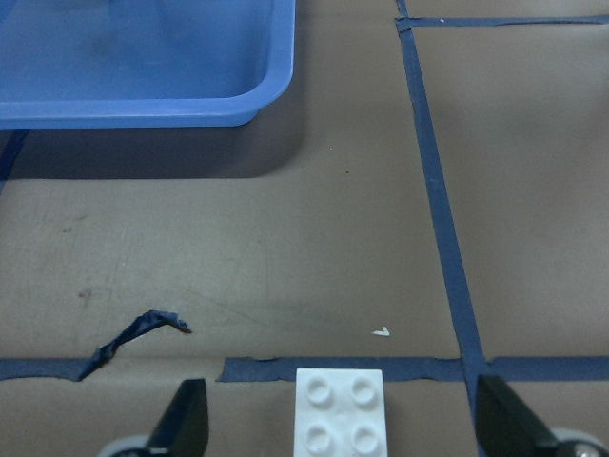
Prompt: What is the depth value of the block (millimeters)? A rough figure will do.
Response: approx. 152 millimetres

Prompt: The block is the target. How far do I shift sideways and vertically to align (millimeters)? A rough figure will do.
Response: 1 millimetre to the left / 7 millimetres down

